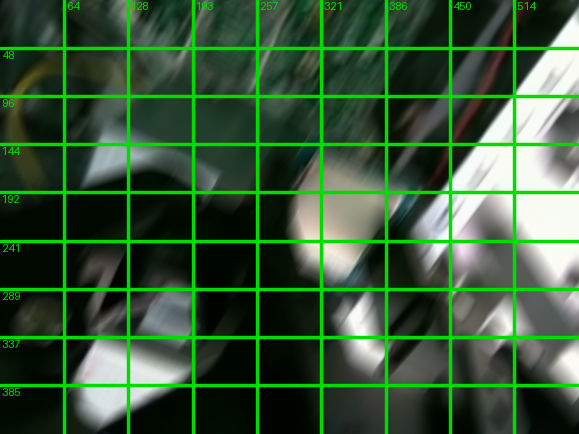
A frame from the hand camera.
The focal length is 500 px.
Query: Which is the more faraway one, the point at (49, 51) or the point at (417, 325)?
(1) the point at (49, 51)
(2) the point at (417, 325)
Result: 1
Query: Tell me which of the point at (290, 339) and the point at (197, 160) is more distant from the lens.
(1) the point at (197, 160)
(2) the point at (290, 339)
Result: 1
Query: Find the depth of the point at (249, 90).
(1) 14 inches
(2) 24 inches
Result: 1
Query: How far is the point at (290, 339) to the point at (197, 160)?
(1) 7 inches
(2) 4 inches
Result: 1
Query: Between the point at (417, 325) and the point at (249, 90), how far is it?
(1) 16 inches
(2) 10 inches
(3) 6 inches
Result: 2
